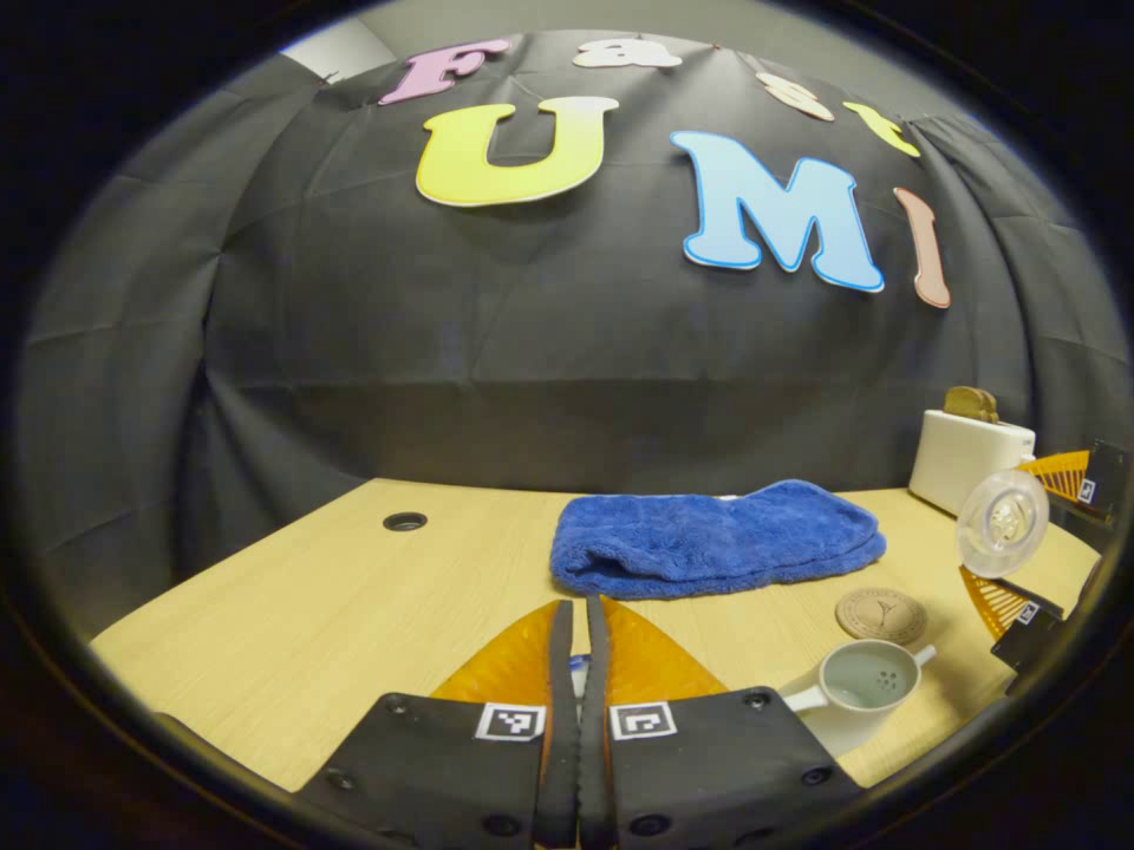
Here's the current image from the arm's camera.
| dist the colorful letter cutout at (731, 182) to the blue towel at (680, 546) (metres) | 0.63 |
